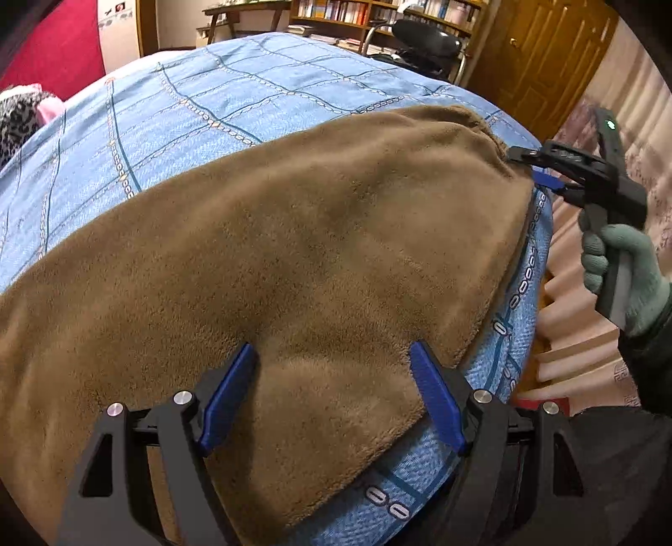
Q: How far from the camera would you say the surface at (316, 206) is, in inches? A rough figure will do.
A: I'd say 6 inches.
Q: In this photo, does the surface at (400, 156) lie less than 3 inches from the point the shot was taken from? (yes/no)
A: no
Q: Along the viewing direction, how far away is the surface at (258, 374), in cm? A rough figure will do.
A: It's 10 centimeters away.
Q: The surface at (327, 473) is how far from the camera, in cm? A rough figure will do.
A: Estimated at 8 centimeters.
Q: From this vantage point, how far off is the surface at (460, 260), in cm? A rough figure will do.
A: 14 centimeters from the camera.
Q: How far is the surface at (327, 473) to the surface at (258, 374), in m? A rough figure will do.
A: 0.05 meters
